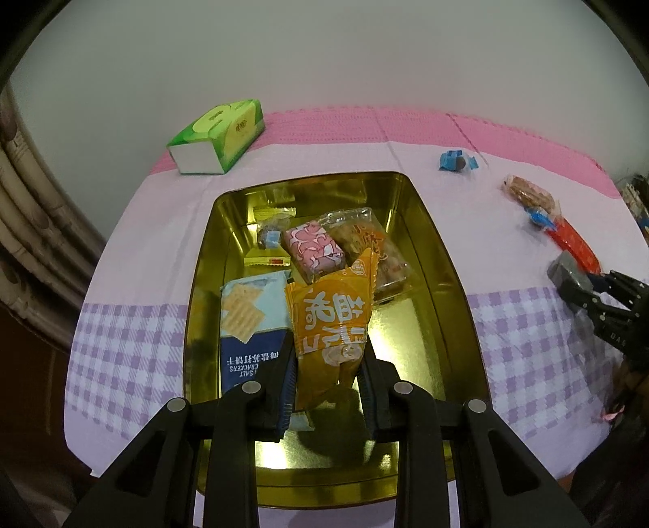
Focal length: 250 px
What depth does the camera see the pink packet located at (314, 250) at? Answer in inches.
7.5
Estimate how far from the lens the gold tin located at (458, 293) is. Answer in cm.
14.3
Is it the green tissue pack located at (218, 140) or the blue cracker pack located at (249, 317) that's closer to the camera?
blue cracker pack
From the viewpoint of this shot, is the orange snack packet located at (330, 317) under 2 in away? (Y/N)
N
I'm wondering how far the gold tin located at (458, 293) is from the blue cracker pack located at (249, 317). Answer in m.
0.146
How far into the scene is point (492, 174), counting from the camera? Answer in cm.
27.7
